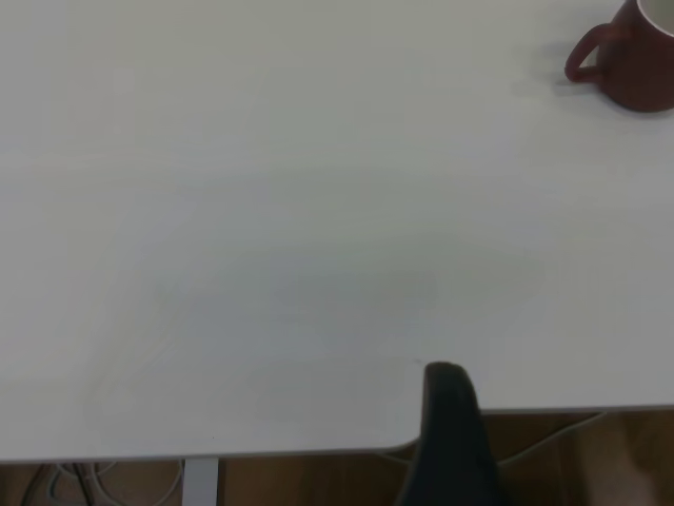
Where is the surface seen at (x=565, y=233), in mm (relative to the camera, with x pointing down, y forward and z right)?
(-22, 529, 180)

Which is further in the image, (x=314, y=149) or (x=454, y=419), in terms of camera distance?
(x=314, y=149)

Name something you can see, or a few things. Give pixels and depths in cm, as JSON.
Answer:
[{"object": "red cup", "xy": [630, 62], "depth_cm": 53.8}]

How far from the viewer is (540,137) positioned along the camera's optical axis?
1.867 feet

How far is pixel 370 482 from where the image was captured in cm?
114.0

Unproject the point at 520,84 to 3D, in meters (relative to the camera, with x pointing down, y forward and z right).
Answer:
(-0.161, 0.593, 0.161)

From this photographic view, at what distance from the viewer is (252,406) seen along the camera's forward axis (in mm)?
465

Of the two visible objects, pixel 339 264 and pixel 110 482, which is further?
pixel 110 482

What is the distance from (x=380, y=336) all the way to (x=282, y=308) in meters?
0.078

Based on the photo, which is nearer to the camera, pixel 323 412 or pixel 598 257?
pixel 323 412

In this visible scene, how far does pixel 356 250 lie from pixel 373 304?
4.8cm

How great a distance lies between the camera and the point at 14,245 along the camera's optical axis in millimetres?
515

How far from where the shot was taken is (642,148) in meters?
0.567

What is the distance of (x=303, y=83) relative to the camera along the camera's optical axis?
588 millimetres

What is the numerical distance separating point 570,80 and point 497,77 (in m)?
0.063

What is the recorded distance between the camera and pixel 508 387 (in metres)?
0.475

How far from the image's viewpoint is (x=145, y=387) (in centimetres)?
46.9

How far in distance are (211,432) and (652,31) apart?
450 mm
